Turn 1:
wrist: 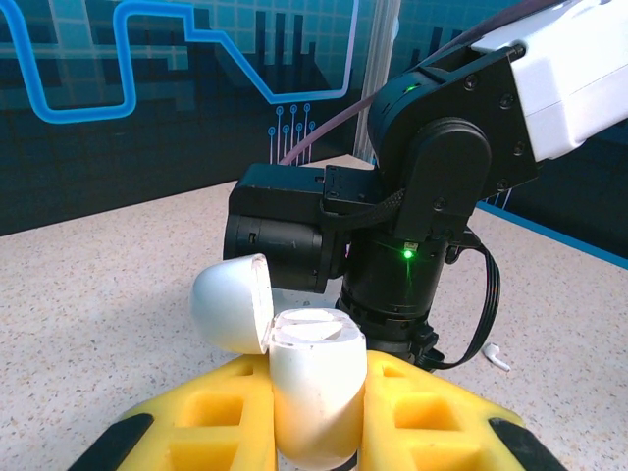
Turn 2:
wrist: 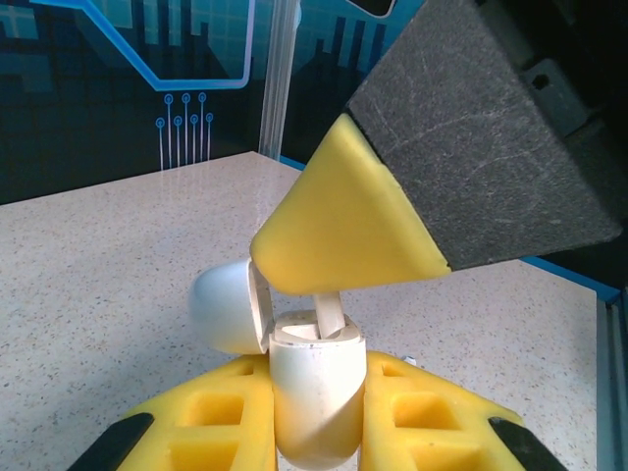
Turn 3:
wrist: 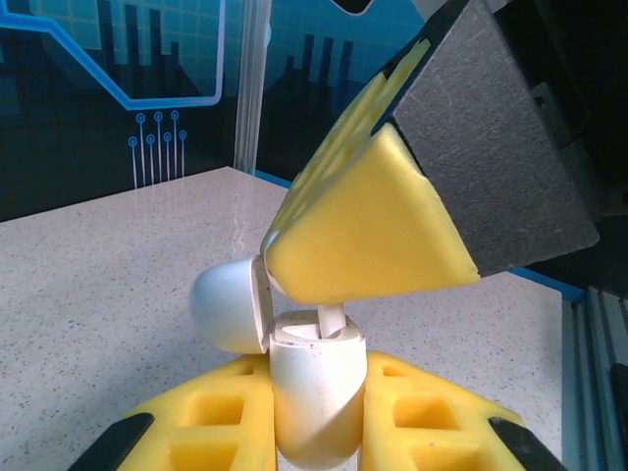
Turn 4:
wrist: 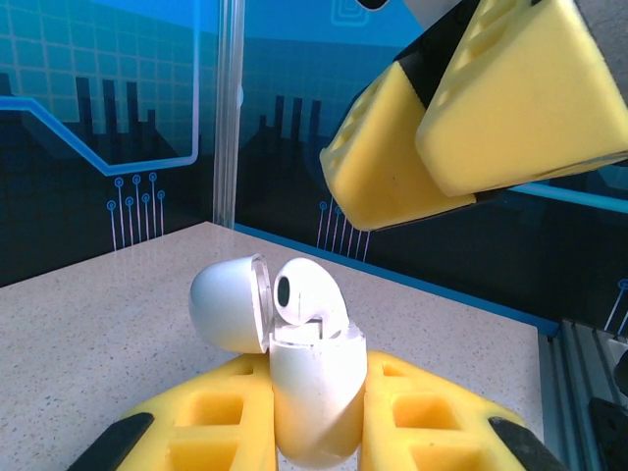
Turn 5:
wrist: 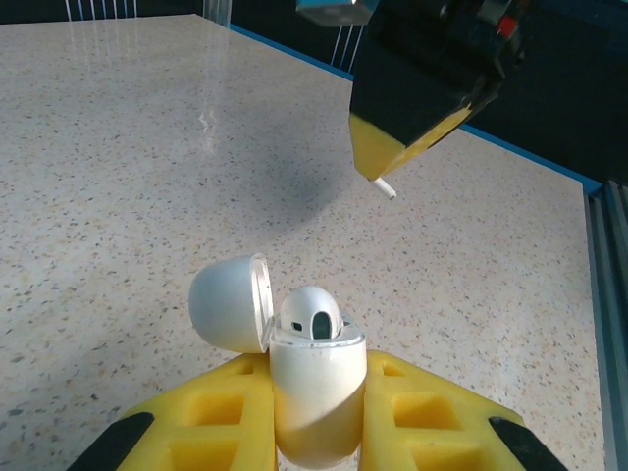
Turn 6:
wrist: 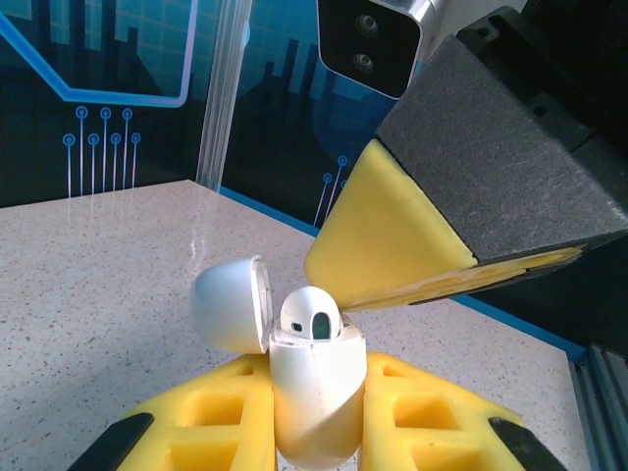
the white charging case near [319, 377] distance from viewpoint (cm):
7.2
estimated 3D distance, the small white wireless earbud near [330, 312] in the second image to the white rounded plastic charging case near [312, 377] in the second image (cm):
1.6
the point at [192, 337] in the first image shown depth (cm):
39.4
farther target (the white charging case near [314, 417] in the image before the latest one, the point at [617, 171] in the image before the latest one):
point at [617, 171] in the image before the latest one
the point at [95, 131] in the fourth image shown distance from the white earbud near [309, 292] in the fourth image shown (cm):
66.6
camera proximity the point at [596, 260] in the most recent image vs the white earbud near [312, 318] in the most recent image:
white earbud near [312, 318] in the most recent image
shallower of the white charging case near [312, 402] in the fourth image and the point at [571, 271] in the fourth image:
white charging case near [312, 402] in the fourth image
